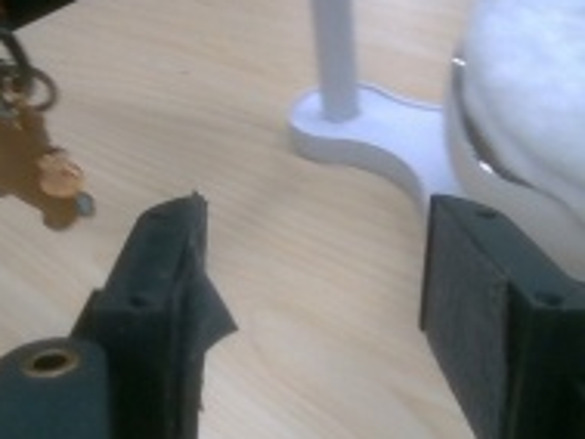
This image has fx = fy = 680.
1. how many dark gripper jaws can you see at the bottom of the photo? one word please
two
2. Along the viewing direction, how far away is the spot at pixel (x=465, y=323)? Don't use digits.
Nine centimetres.
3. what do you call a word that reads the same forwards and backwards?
a palindrome
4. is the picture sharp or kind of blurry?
kind of blurry
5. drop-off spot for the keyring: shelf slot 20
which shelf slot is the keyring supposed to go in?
it's supposed to go in shelf slot 20.
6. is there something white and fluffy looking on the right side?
yes, there's a white fluffy-looking thing on the right.
